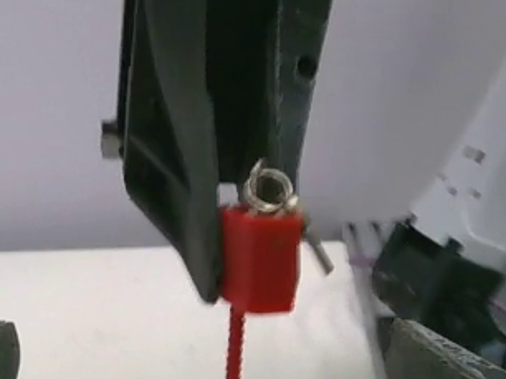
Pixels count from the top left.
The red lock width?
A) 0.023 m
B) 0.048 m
A
